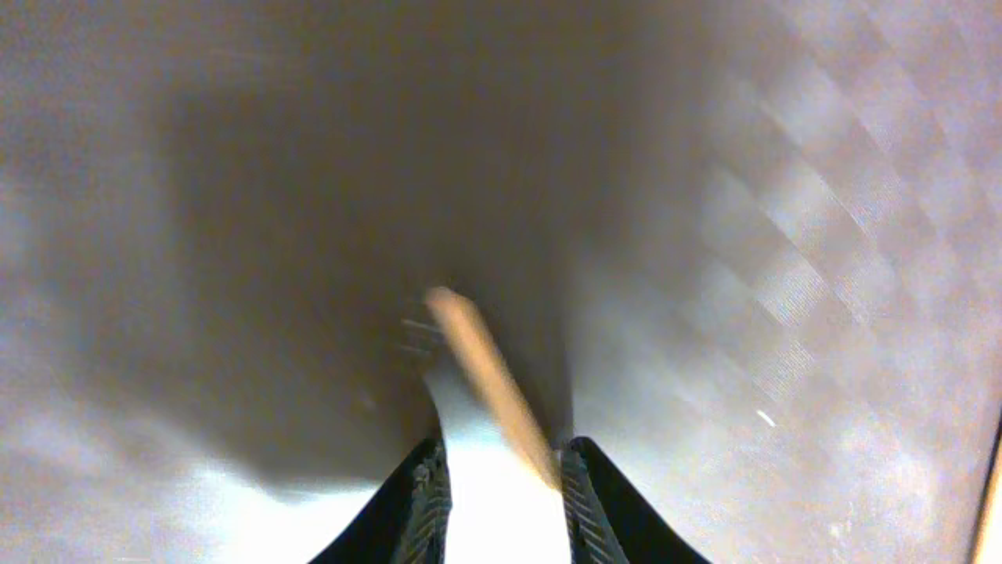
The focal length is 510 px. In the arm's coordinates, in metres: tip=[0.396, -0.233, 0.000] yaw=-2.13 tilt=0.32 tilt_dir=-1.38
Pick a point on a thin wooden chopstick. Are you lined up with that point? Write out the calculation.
Thin wooden chopstick: pixel (489, 384)
Where the gripper would land: (496, 452)
Offset right in the image ≈ -0.001 m
Offset up in the image ≈ 0.015 m
Image right, in the arm's axes = (cos(yaw), sin(yaw)) = (cos(-2.13), sin(-2.13)) = (-0.531, -0.848)
Image up, in the arm's axes = (-sin(yaw), cos(yaw)) = (0.848, -0.531)
Move = offset right · image right + offset up · image up = -0.001 · (-0.531, -0.848) + 0.015 · (0.848, -0.531) = (0.013, -0.007) m
Target = tip + move = (0.396, -0.233) + (0.013, -0.007) = (0.409, -0.240) m
Distance to move = √(0.013² + (-0.007)²) = 0.015 m
Lined up (within 0.02 m)? 0.015 < 0.02, so yes
